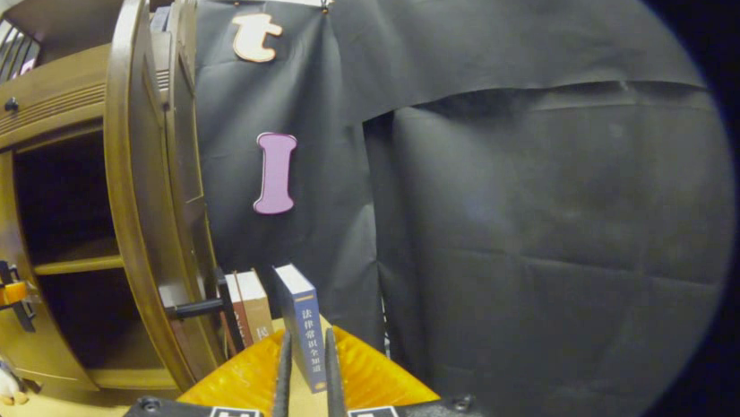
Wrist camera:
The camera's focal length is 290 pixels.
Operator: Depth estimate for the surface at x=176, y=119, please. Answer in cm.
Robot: 32.3 cm
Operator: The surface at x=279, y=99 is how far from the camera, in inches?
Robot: 38.2 in
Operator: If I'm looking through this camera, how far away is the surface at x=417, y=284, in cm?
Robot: 90.9 cm
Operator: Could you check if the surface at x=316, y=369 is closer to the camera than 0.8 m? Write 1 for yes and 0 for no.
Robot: 1
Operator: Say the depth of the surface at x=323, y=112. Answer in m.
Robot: 1.096 m
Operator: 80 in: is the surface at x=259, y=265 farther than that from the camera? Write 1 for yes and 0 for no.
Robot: 0
